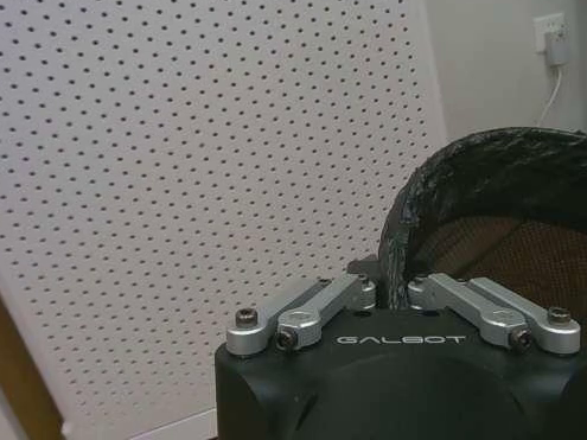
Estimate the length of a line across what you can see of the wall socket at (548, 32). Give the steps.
Physical size ≈ 8.0 cm
Edges: (535, 35), (565, 29)
Apparent size = sqrt((565 - 535)^2 + (35 - 29)^2) = 31 px
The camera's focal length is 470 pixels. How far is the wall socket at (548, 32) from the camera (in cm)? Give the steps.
Depth = focal length * physical size / apparent size = 470 * 8.0 / 31 = 121.3 cm
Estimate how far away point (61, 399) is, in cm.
54.3
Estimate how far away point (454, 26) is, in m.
1.108
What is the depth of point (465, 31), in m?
1.118
